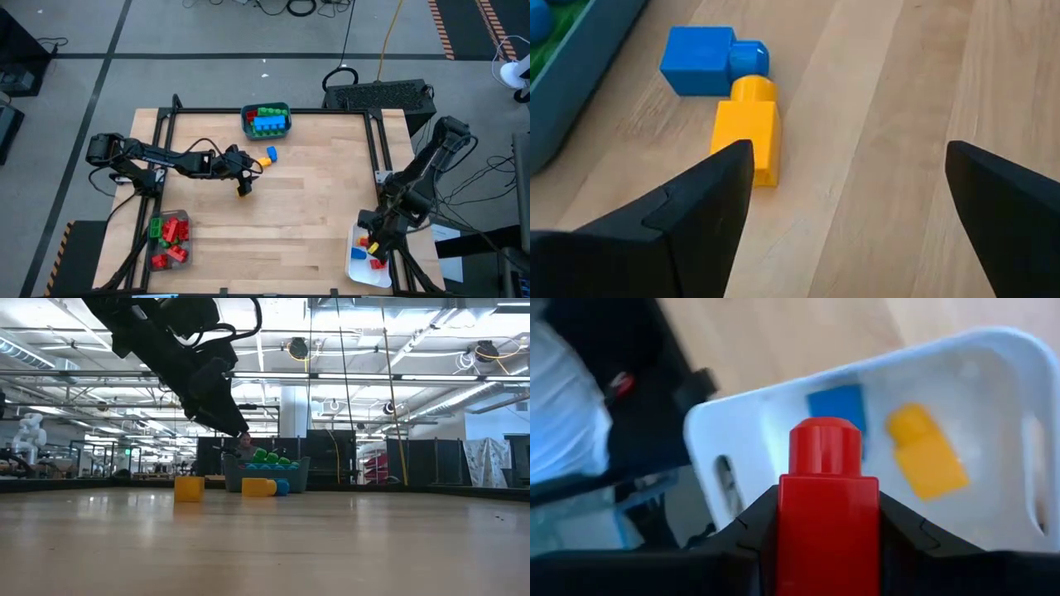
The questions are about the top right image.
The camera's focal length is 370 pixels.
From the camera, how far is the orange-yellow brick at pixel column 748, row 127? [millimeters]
191 millimeters
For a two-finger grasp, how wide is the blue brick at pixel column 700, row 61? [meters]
0.042 meters
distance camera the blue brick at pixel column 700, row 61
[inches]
8.3 inches
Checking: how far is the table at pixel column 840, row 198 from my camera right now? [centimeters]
20.1 centimeters
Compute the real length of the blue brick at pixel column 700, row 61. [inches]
2.4 inches
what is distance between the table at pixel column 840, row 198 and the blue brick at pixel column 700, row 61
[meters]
0.110 meters
